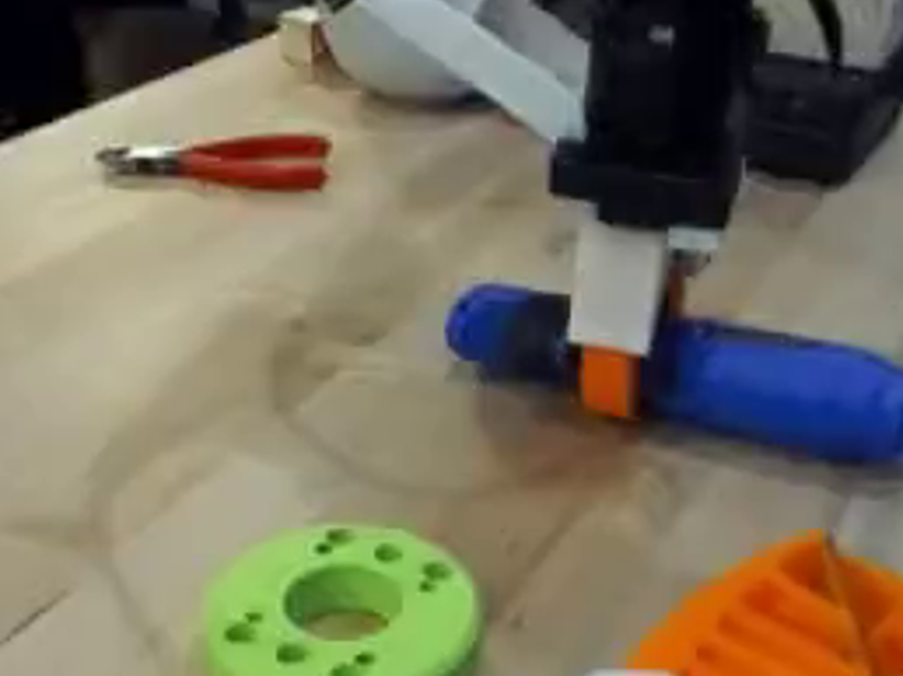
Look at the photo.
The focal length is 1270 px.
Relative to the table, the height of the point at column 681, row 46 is 16.2 cm.
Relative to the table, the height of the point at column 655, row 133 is 13.2 cm.
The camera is 28.6 cm above the table.
